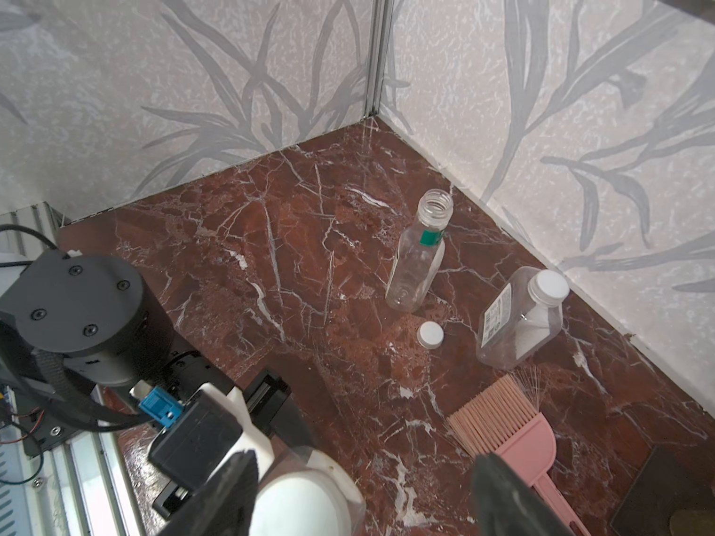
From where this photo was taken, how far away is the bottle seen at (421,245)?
around 16.1 inches
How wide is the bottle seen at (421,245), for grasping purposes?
around 2.4 inches
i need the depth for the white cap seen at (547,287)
around 14.8 inches
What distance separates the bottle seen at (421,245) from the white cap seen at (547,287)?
around 6.1 inches
